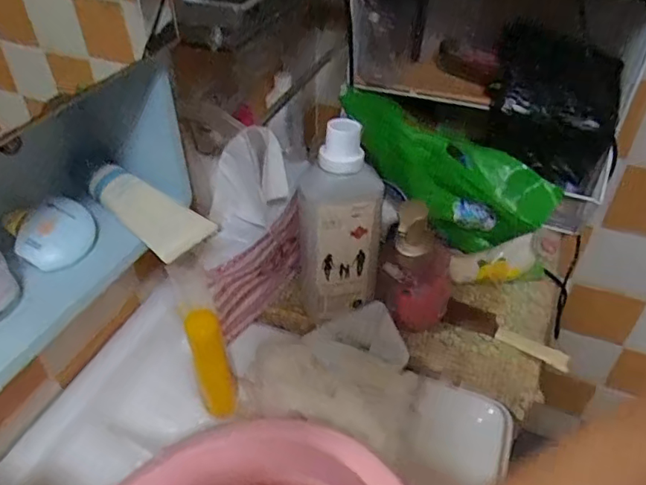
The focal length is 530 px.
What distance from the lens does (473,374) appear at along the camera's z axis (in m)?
0.668

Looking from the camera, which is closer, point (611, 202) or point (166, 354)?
point (166, 354)

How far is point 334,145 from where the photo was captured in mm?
555

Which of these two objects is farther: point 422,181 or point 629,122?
point 629,122

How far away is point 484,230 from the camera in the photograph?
0.649 meters

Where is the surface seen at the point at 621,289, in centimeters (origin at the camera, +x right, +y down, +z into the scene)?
(68.1, 10.8, 120.2)

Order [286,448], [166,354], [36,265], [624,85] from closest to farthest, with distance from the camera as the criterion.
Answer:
[36,265] → [286,448] → [166,354] → [624,85]

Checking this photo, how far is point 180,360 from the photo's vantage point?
728 millimetres

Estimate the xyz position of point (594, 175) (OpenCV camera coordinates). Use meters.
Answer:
(0.418, -0.104, 0.813)

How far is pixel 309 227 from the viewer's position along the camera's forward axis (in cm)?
61.6

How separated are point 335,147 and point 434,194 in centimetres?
15.6

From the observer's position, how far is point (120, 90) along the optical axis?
1.517 ft

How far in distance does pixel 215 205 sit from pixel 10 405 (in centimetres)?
29.8

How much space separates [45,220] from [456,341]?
1.647ft

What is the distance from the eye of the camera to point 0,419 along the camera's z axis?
53.6cm

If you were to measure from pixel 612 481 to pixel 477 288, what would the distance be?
0.465 m

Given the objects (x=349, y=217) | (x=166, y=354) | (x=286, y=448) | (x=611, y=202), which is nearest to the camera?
(x=286, y=448)

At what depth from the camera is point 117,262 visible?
0.499 meters

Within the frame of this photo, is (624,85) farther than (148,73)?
Yes

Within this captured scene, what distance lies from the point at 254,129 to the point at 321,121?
348 mm

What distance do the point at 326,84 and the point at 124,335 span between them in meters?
0.478

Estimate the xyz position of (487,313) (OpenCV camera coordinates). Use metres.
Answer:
(0.227, 0.098, 0.727)

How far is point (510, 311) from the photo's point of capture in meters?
0.736
